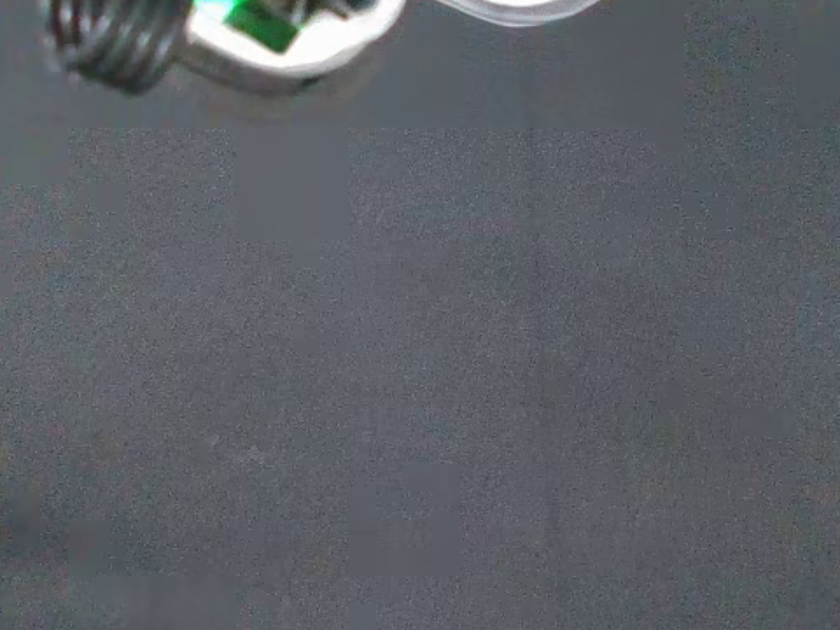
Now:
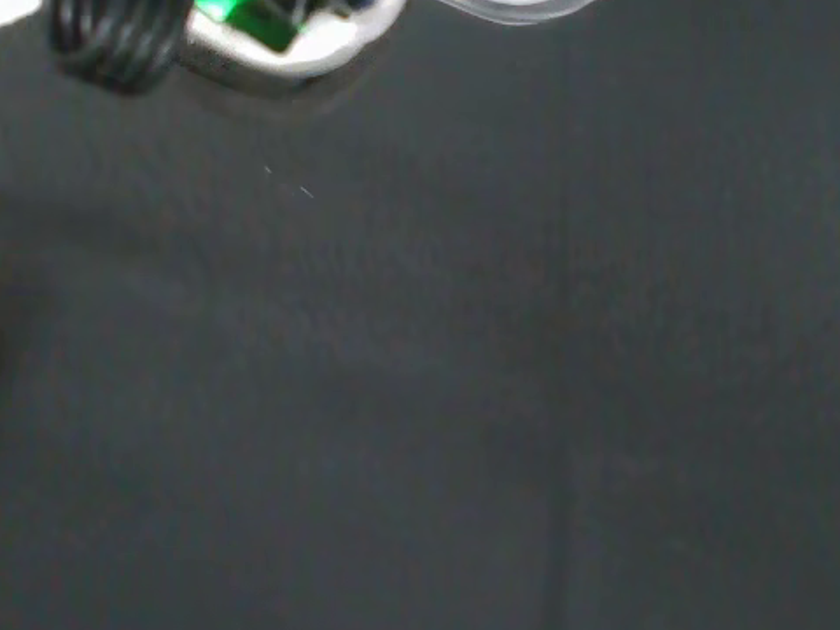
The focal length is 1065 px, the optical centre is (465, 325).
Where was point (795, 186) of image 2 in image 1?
[810, 347]
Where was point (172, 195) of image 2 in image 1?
[110, 487]
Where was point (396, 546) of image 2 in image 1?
out of view
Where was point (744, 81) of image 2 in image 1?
[739, 242]
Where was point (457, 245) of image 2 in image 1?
[429, 484]
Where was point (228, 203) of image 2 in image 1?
[171, 485]
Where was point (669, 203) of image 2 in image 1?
[667, 392]
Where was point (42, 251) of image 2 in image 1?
out of view
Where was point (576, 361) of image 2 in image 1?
[575, 597]
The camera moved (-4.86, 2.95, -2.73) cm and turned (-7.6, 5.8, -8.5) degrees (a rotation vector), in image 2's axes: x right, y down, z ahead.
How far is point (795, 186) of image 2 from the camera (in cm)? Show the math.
Same point in image 1: (810, 347)
Lens distortion: small
Without the rotation = (810, 347) rotated by (7.6, -5.8, 8.5) degrees = (699, 249)
Shift in x = 699 - 795 = -96 px
Pixels from centre = 699 - 465 = 234 px
Depth = (focal length * move right - pixels from centre * move ahead) / shift = (1065 * (-4.86) - 234 * (-2.73)) / (-96) = (-5175.9 - (-638.82)) / (-96) = -4537.08 / (-96) = 47.3 cm
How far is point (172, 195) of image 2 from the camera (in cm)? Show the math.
Same point in image 1: (110, 487)
Lens distortion: small
Without the rotation = (110, 487) rotated by (7.6, -5.8, 8.5) degrees = (-21, 285)
Shift in x = -21 - 172 = -193 px
Pixels from centre = -21 - 465 = -486 px
Depth = (focal length * move right - pixels from centre * move ahead) / shift = (1065 * (-4.86) - (-486) * (-2.73)) / (-193) = (-5175.9 - 1326.78) / (-193) = -6502.68 / (-193) = 33.7 cm
